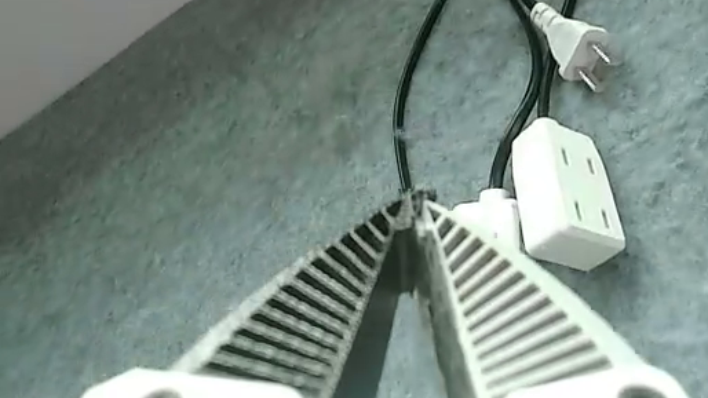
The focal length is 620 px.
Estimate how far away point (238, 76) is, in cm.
38.7
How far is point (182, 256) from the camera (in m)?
0.327
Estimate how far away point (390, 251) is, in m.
0.110
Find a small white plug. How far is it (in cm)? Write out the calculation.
Location: (579, 43)
Opposite edges: (559, 72), (581, 21)
Apparent size = sqrt((581 - 559)^2 + (72 - 21)^2) = 56 px
Real size: about 2.2 cm
Distance from the camera = focal length * real size / apparent size = 620 * 2.2 / 56 = 24.4 cm
